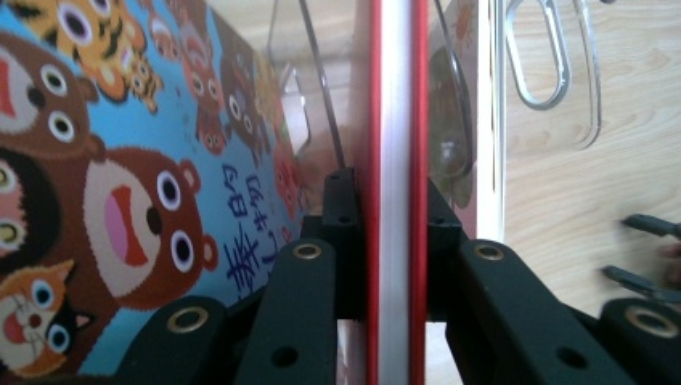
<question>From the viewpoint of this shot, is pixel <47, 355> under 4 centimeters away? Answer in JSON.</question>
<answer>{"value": false}</answer>
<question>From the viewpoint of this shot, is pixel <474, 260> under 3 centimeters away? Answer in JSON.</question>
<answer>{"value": false}</answer>
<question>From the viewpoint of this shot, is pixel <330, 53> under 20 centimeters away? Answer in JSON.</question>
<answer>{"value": false}</answer>
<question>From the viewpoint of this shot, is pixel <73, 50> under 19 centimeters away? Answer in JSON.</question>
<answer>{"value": true}</answer>
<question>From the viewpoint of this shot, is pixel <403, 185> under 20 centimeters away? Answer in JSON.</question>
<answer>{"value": true}</answer>
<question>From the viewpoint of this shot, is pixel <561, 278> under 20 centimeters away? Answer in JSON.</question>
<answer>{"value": false}</answer>
